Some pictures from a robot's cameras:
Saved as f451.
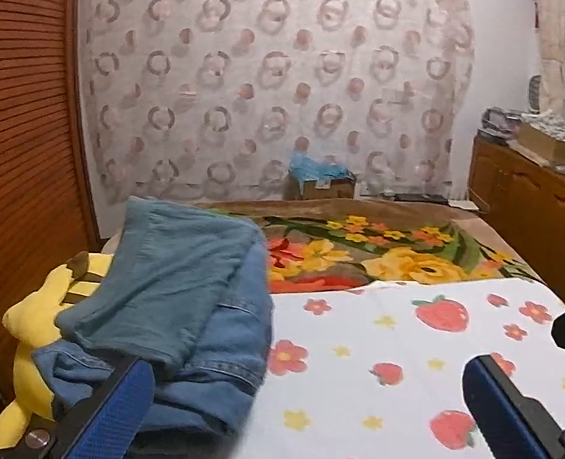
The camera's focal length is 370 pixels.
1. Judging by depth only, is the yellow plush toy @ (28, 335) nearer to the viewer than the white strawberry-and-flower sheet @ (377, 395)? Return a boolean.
False
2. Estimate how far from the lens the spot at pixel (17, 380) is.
Depth: 0.464 meters.
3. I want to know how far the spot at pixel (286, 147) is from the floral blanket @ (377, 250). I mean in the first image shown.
About 1.028 meters.
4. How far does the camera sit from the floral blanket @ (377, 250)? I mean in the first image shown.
About 1.183 meters from the camera.
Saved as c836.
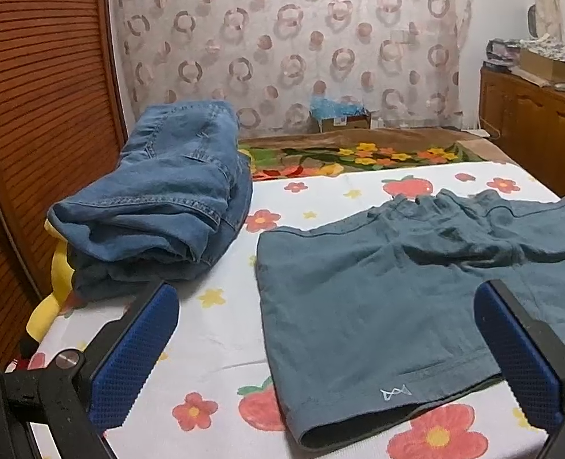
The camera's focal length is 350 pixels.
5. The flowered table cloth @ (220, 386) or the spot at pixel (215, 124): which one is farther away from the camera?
Probably the spot at pixel (215, 124).
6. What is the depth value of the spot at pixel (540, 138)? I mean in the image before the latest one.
I'd say 1.531 meters.
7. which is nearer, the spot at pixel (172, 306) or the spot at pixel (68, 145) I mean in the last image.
Closer: the spot at pixel (172, 306)
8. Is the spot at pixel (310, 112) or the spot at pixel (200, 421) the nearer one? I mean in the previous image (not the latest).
The spot at pixel (200, 421), it seems.
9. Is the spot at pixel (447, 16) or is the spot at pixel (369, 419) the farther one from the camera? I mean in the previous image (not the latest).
The spot at pixel (447, 16) is the more distant one.
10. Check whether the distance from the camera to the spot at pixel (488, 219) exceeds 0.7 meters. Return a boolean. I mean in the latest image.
False
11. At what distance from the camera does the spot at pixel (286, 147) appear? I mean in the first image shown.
The camera is 2.021 meters from the spot at pixel (286, 147).
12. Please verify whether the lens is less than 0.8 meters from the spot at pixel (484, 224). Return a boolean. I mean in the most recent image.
True
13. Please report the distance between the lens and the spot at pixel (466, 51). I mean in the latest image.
Somewhere near 1.804 meters.
